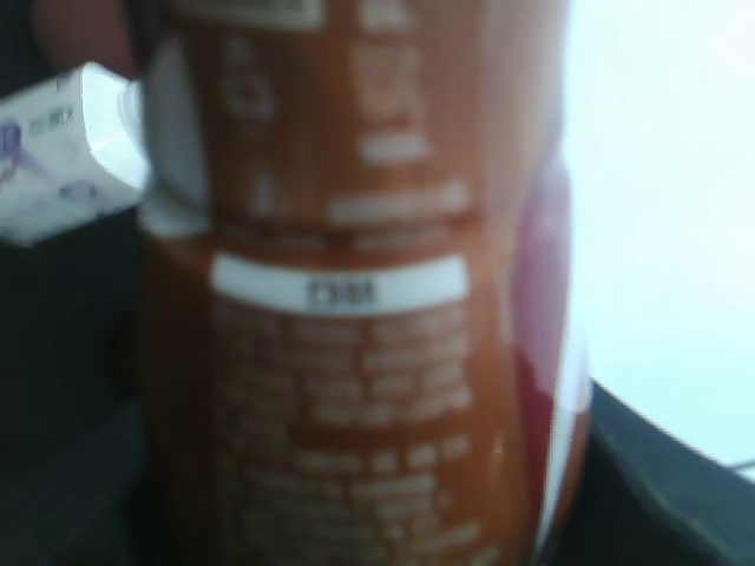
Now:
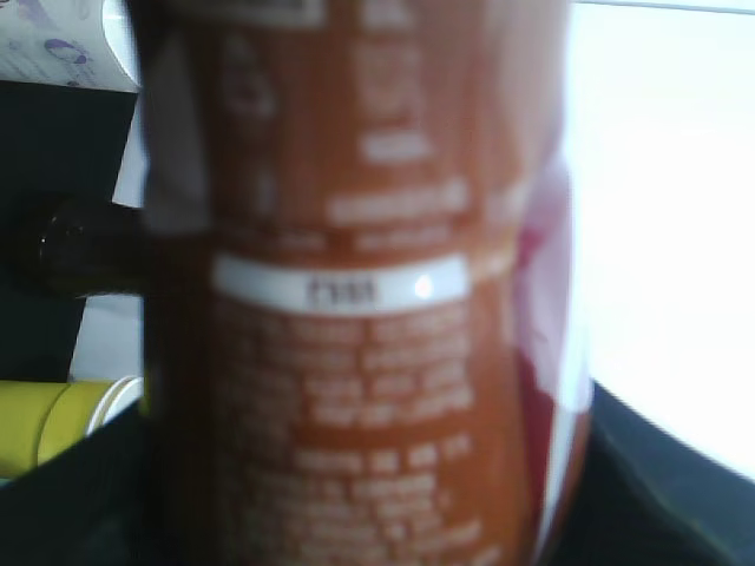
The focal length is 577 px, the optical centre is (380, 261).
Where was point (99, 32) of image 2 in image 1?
[94, 162]
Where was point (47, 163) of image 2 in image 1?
[115, 286]
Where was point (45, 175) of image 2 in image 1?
[117, 296]
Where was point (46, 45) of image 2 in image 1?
[62, 193]
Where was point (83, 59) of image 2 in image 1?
[94, 191]
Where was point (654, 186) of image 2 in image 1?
[690, 66]
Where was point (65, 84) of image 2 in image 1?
[93, 215]
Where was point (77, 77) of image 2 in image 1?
[97, 206]
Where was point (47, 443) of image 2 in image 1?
hidden
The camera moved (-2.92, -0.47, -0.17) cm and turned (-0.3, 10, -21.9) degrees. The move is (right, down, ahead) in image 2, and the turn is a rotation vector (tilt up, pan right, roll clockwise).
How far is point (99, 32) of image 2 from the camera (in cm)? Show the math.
Same point in image 1: (94, 162)
Lens distortion: small
Without the rotation = (94, 162) rotated by (0.3, -10, 21.9) degrees = (25, 18)
Parallax in x = 25 − 99 = -74 px
Pixels from centre = 25 − 380 = -355 px
Depth = (focal length × move right − pixels from centre × move ahead) / parallax = (577 × (-2.92) − (-355) × (-0.17)) / (-74) = (-1684.84 − 60.35) / (-74) = -1745.19 / (-74) = 23.6 cm
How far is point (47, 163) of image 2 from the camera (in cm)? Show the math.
Same point in image 1: (115, 286)
Lens distortion: small
Without the rotation = (115, 286) rotated by (0.3, -10, 21.9) degrees = (-5, 154)
Parallax in x = -5 − 47 = -52 px
Pixels from centre = -5 − 380 = -385 px
Depth = (focal length × move right − pixels from centre × move ahead) / parallax = (577 × (-2.92) − (-385) × (-0.17)) / (-52) = (-1684.84 − 65.45) / (-52) = -1750.29 / (-52) = 33.7 cm
